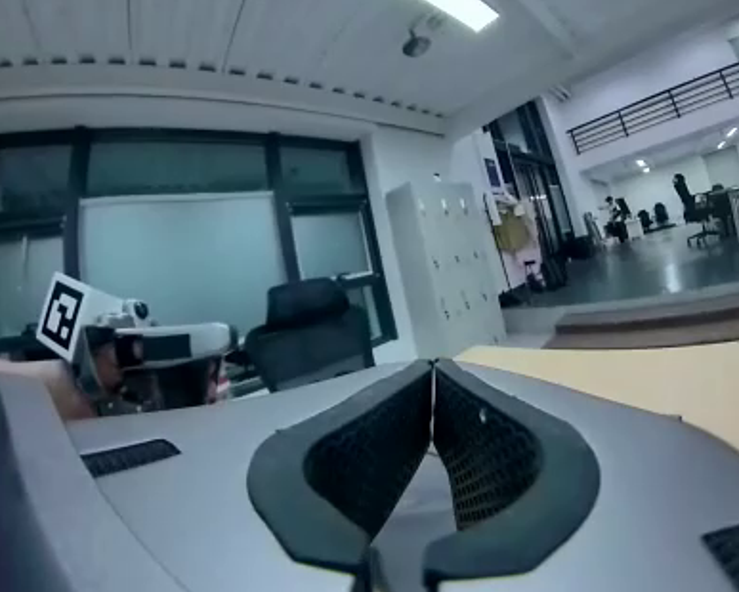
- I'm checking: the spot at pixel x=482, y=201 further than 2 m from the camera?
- yes
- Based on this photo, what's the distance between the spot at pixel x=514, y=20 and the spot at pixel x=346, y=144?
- My estimate is 2.14 m.
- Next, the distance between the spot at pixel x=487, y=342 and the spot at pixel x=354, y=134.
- Just about 2.58 m.
